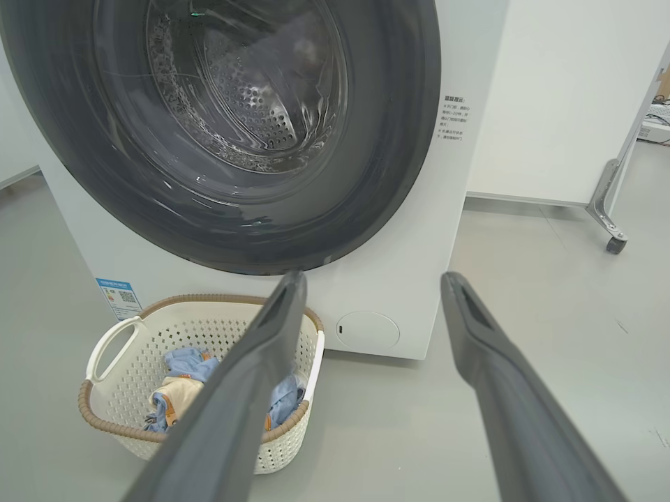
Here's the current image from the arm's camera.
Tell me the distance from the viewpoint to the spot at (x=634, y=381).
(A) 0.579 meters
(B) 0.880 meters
A
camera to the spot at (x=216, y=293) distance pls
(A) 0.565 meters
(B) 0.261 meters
A
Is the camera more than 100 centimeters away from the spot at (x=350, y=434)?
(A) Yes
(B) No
B
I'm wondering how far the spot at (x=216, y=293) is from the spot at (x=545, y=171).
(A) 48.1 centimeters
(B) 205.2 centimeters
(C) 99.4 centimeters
C
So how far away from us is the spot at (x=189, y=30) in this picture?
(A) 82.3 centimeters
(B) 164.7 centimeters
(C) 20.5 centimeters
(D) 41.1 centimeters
D
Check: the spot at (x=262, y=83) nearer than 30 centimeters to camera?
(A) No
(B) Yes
A
